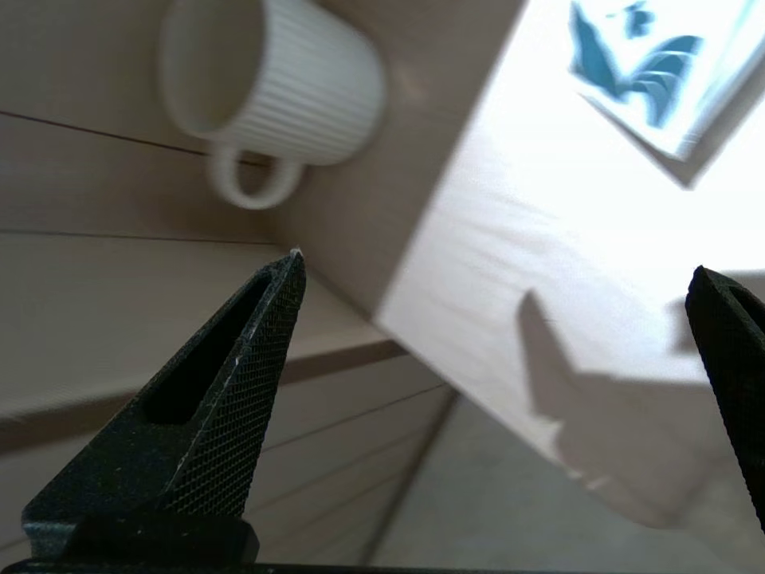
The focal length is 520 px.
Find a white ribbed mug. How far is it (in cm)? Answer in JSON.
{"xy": [272, 70], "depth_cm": 25.0}
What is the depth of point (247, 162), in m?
0.309
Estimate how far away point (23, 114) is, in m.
0.258
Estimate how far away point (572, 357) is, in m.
0.276
